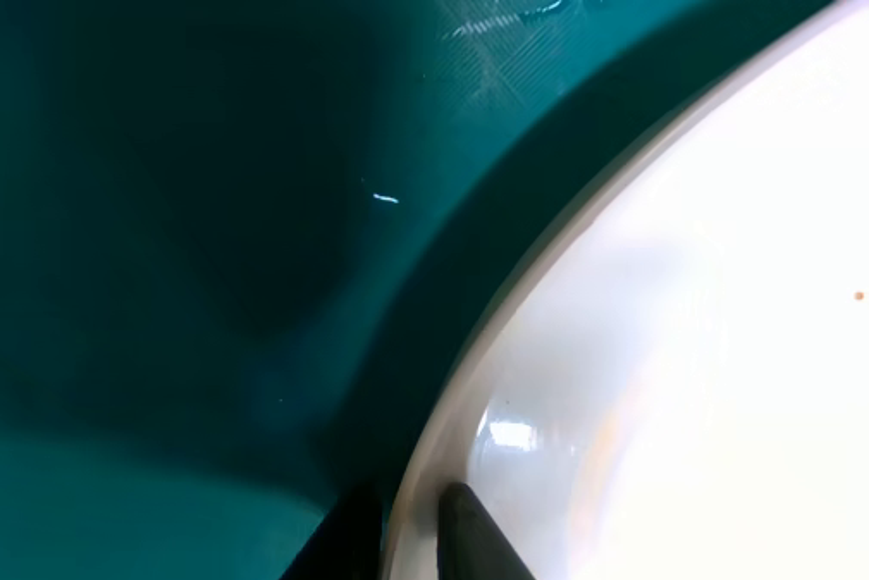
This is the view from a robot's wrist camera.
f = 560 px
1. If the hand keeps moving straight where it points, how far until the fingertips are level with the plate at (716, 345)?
0.005 metres
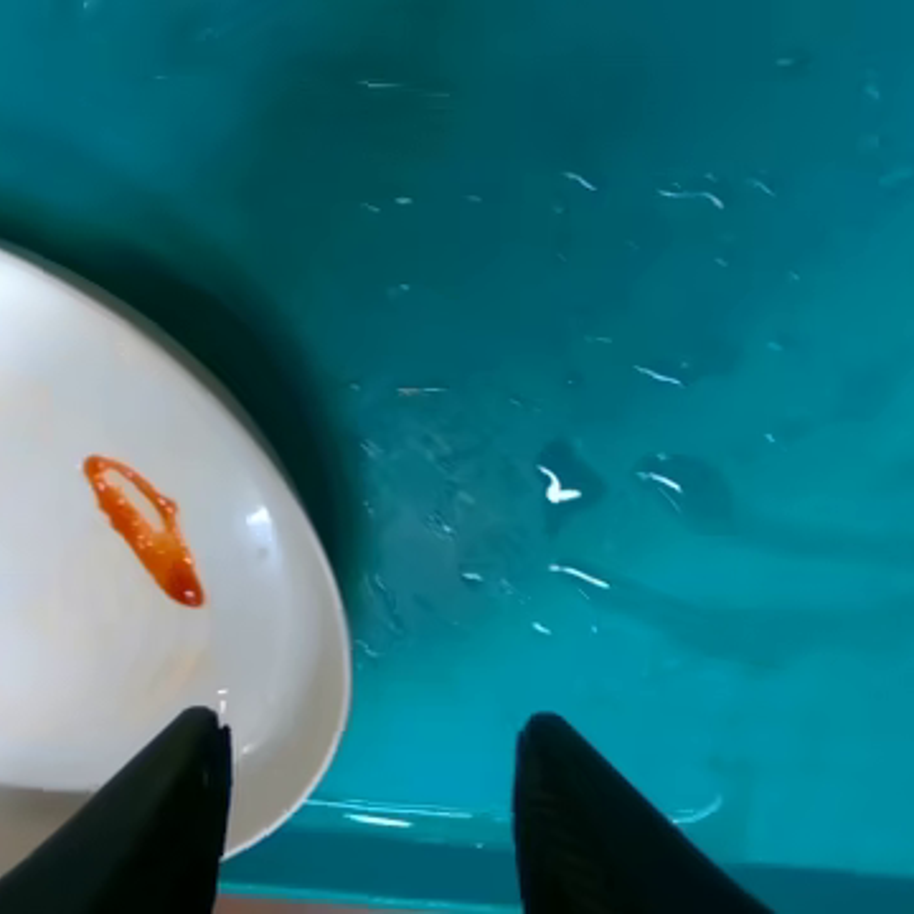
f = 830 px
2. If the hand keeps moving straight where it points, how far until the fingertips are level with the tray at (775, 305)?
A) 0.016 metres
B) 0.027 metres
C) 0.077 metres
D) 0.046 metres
C) 0.077 metres
